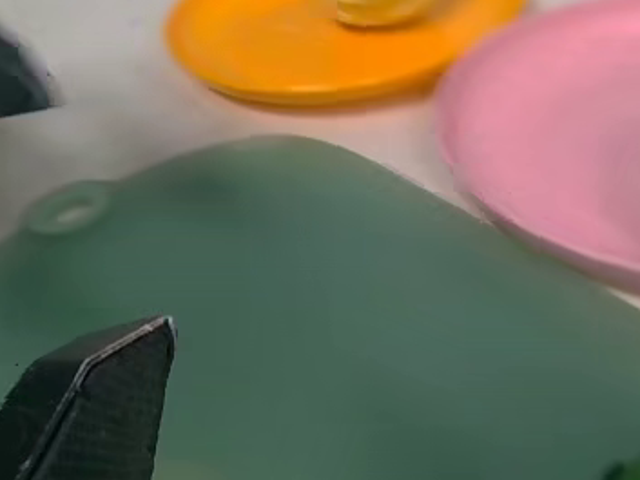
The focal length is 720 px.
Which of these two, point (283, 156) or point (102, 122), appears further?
point (102, 122)

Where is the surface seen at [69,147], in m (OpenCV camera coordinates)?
(-0.122, -0.045, 0.359)

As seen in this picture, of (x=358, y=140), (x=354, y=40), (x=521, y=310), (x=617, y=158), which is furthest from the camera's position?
(x=354, y=40)

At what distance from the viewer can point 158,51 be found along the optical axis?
0.422 metres

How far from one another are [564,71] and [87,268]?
0.225m

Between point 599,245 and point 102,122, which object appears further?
point 102,122

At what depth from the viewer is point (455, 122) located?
0.301 metres

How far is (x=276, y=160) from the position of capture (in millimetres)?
316

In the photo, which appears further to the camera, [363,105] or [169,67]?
[169,67]

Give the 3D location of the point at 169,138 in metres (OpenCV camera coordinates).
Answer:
(-0.072, -0.048, 0.349)

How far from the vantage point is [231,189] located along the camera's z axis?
1.005 ft

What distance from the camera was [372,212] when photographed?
277 millimetres

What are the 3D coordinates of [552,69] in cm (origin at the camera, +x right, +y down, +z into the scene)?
(10.7, -7.9, 32.7)

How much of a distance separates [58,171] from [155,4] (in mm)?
176

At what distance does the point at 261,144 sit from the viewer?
0.329 m

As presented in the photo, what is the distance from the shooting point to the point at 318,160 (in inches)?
12.23

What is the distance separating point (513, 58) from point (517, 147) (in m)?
0.065

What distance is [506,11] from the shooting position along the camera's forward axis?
0.364m

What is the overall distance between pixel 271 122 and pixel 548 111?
127 millimetres

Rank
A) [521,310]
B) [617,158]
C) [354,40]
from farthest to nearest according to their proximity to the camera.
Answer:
[354,40] > [617,158] > [521,310]

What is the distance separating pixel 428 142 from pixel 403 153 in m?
0.013

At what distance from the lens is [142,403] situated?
87 mm

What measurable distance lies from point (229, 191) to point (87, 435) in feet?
0.780
